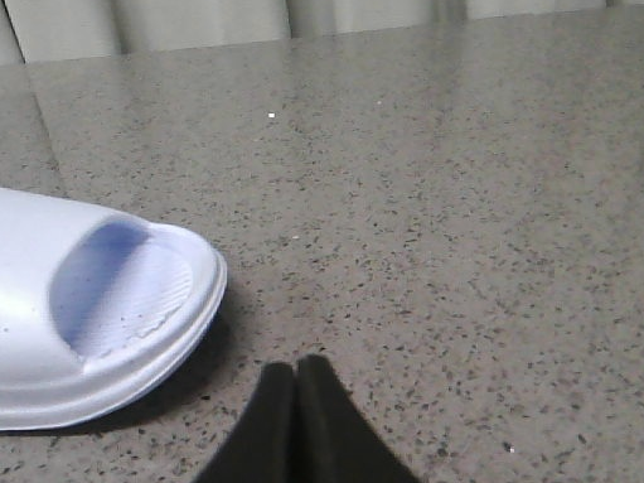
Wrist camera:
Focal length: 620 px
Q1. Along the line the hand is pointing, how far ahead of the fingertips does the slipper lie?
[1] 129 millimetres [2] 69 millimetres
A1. 2

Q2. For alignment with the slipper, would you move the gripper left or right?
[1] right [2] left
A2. 2

